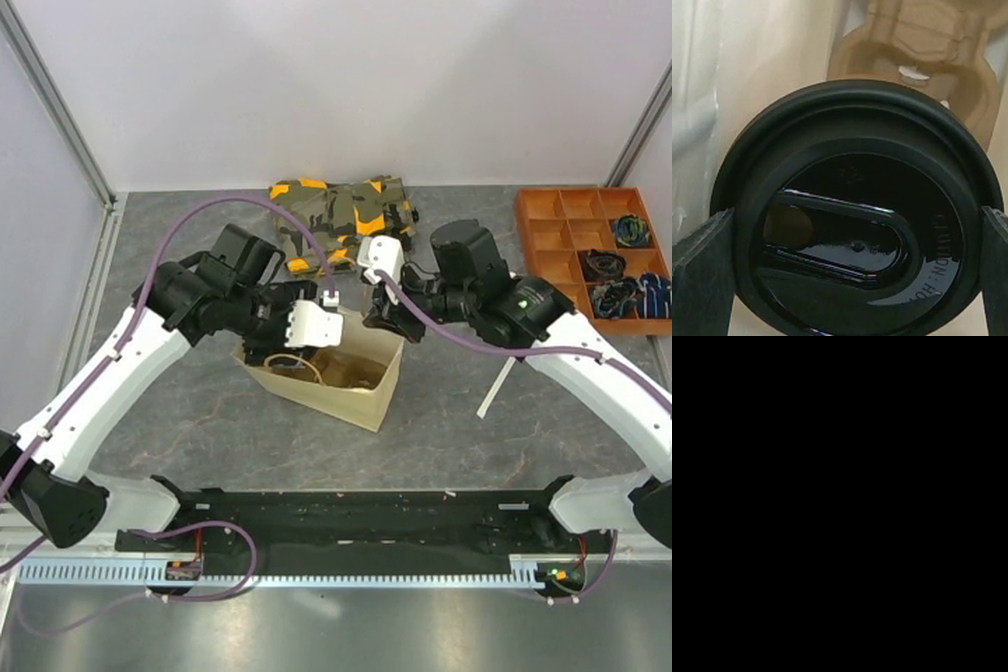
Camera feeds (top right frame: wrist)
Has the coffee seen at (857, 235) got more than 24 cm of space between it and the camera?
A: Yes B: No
B
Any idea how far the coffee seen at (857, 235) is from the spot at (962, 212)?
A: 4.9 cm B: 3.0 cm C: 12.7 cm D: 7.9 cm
B
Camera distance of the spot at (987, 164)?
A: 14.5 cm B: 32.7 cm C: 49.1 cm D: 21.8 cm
A
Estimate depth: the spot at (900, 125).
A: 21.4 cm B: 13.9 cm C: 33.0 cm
B
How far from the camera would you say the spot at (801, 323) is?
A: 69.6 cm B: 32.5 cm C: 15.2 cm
C
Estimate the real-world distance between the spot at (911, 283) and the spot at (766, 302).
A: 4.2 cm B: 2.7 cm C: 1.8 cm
A
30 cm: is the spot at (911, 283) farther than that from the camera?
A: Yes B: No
B
